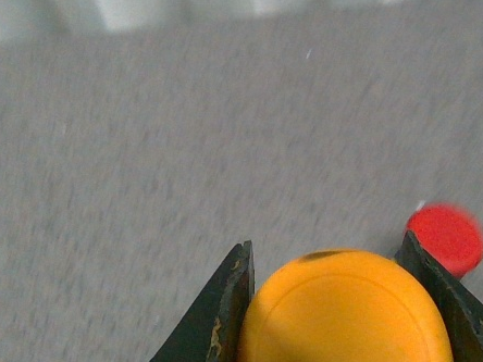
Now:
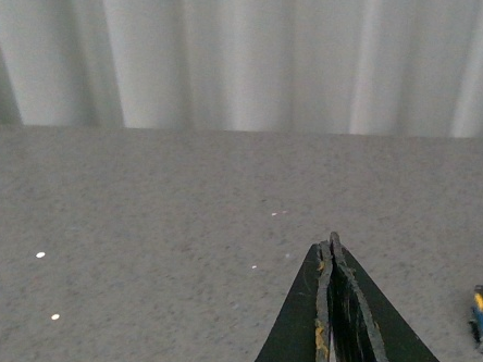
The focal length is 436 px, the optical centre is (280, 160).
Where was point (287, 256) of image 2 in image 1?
[173, 216]
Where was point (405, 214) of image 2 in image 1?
[319, 131]
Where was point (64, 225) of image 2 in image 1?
out of view
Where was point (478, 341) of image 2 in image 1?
hidden
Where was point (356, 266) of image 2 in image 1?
on the gripper
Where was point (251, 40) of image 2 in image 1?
out of view
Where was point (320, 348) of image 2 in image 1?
on the gripper
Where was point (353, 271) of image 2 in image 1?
on the gripper
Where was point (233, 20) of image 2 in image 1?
out of view
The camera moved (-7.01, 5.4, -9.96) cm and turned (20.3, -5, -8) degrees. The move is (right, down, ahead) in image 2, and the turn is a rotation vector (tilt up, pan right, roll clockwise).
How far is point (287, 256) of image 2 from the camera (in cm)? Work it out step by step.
In image 1: (173, 216)
Lens distortion: small
Corrected for the turn = (173, 216) rotated by (-20.3, 5, 8) degrees = (185, 370)
Parallax in y = 370 - 256 = 114 px
Pixels from centre = 370 - 160 = 210 px
Depth = (focal length × move down - pixels from centre × move ahead) / parallax = (436 × 5.4 - 210 × (-9.96)) / 114 = (2354.4 - (-2091.6)) / 114 = 4446 / 114 = 39.0 cm
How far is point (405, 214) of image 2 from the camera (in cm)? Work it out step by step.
In image 1: (319, 131)
Lens distortion: small
Corrected for the turn = (319, 131) rotated by (-20.3, 5, 8) degrees = (353, 298)
Parallax in y = 298 - 214 = 84 px
Pixels from centre = 298 - 160 = 138 px
Depth = (focal length × move down - pixels from centre × move ahead) / parallax = (436 × 5.4 - 138 × (-9.96)) / 84 = (2354.4 - (-1374.48)) / 84 = 3728.88 / 84 = 44.4 cm
